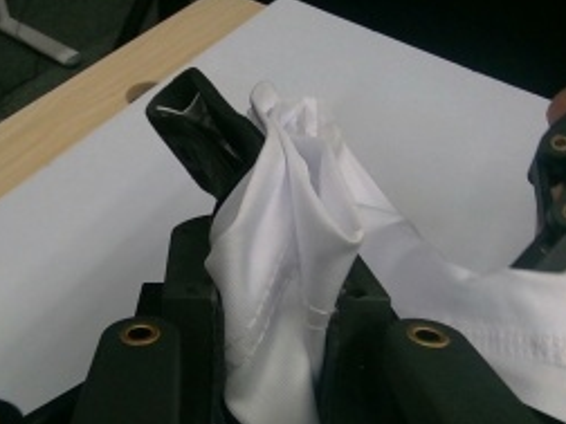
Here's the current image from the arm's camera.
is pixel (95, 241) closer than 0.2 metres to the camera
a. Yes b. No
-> b
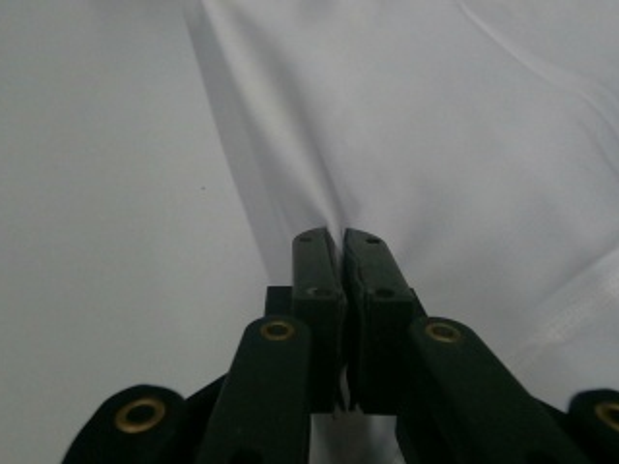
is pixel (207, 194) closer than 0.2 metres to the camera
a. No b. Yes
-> b
